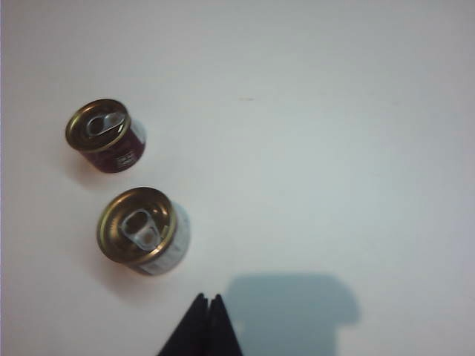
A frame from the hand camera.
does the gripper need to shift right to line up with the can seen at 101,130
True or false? False
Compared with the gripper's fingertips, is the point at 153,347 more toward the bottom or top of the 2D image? Bottom
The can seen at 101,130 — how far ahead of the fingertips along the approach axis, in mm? 193 millimeters
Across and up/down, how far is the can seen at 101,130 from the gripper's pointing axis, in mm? Left by 111 millimeters, then down by 31 millimeters
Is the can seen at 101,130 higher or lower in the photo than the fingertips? Higher
